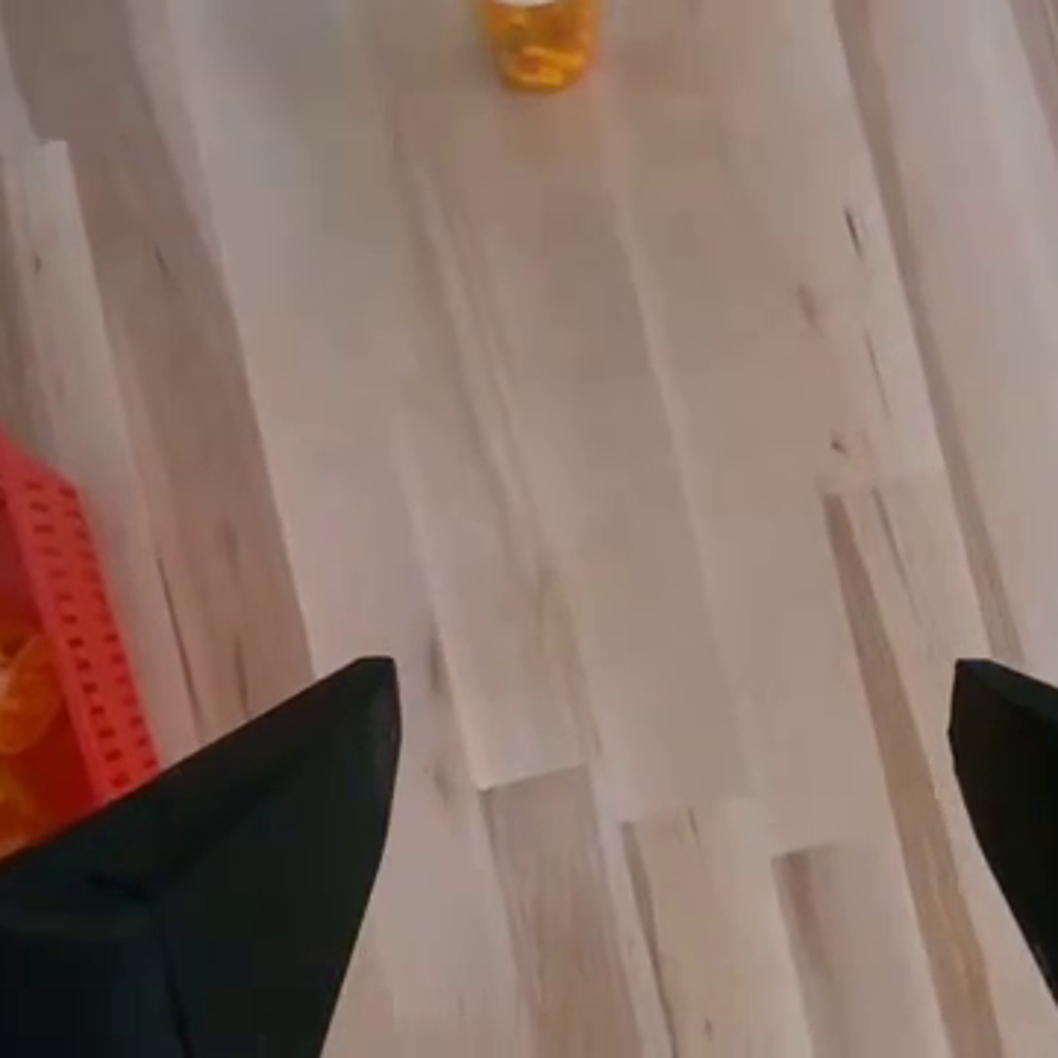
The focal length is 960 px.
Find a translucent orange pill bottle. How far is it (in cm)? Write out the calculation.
Pixel: (545, 57)
Endpoints: (492, 45), (595, 45)
Size in the image = 595 − 492 = 103 px
Real size ≈ 3.4 cm
Distance from the camera = focal length × real size / size in the image = 960 × 3.4 / 103 = 31.7 cm
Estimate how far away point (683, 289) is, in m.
0.322
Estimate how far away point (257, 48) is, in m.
0.326
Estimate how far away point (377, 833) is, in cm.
9.7
